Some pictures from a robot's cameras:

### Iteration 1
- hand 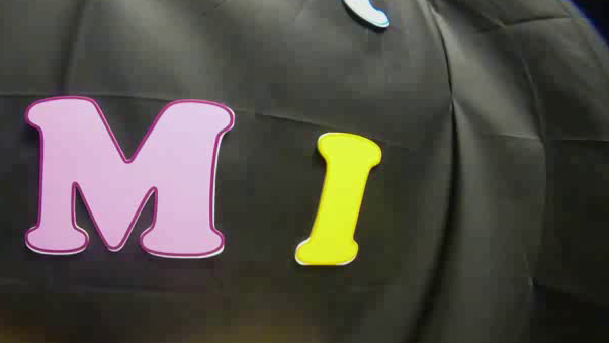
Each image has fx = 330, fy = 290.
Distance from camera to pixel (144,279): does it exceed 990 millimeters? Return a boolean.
False

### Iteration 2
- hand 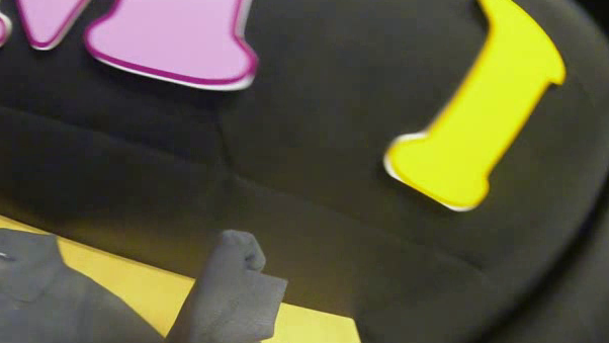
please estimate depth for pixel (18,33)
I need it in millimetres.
204 millimeters.
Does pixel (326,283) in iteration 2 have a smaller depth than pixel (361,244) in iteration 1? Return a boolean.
True

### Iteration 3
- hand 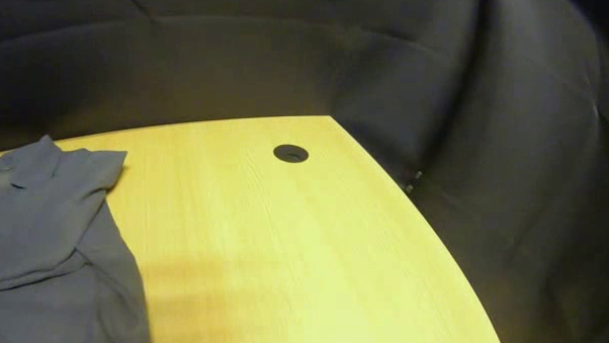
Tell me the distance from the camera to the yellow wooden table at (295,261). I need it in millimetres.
339 millimeters.
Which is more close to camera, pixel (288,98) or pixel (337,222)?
Pixel (337,222).
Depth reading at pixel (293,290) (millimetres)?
305 millimeters.
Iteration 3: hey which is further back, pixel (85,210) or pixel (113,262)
Pixel (85,210).
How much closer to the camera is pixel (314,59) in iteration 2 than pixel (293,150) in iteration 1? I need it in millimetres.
361 millimeters.

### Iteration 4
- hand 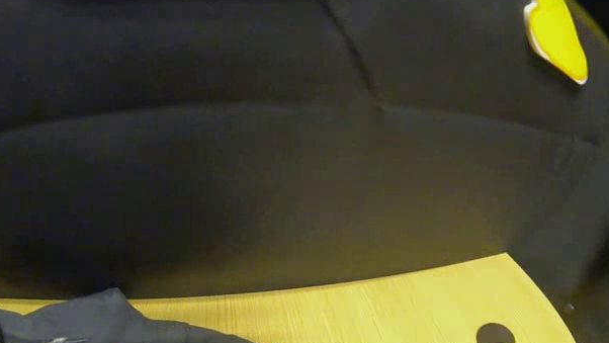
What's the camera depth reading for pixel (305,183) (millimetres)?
233 millimeters.
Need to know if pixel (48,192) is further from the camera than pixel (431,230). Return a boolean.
False
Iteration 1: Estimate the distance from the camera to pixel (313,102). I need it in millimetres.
686 millimeters.
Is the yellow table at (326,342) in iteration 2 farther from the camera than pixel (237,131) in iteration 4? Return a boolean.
True
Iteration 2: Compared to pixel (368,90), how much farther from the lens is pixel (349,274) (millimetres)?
161 millimeters.
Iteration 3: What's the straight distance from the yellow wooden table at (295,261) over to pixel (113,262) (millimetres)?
191 millimeters.
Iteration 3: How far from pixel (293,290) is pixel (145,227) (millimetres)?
190 millimeters.
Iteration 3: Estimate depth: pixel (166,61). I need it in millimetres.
446 millimeters.
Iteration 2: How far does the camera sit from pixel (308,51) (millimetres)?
288 millimeters.
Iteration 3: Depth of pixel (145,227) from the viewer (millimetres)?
335 millimeters.
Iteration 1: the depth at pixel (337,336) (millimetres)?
776 millimeters.
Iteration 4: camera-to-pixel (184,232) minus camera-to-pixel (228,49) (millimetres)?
76 millimeters.
